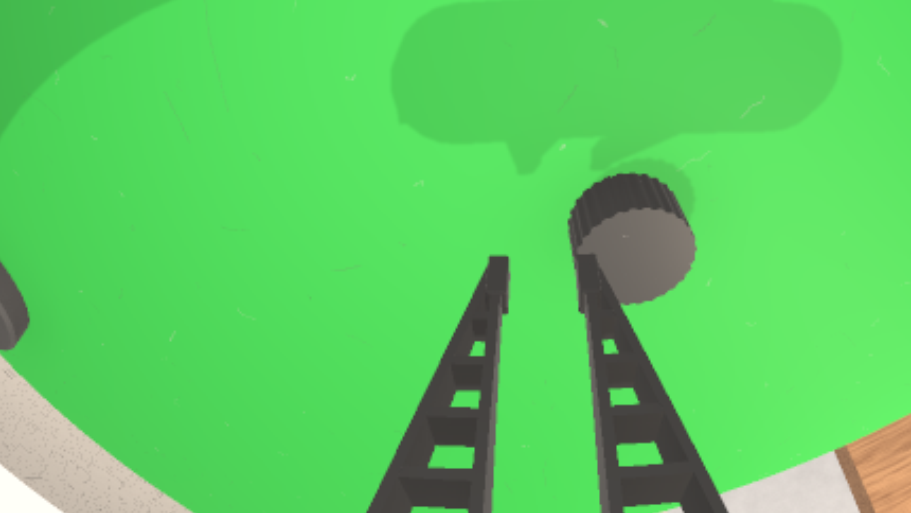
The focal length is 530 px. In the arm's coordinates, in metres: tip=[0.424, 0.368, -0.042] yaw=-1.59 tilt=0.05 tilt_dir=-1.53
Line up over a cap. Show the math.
Cap: pixel (634, 236)
Going straight down, the gripper lands at: (535, 188)
Offset right in the picture ≈ 0.031 m
Offset up in the picture ≈ -0.006 m
Picture right, in the arm's axes = (cos(yaw), sin(yaw)) = (cos(-1.59), sin(-1.59)) = (-0.019, -1.000)
Picture up, in the arm's axes = (-sin(yaw), cos(yaw)) = (1.000, -0.019)
Move = offset right × picture right + offset up × picture up = 0.031 × (-0.019, -1.000) + (-0.006) × (1.000, -0.019) = (-0.007, -0.031) m
Goal = tip + move = (0.424, 0.368) + (-0.007, -0.031) = (0.417, 0.337) m
Length of the move = √((-0.007)² + (-0.031)²) = 0.032 m
Lined up already (within 0.02 m)? 0.032 ≥ 0.02, so no
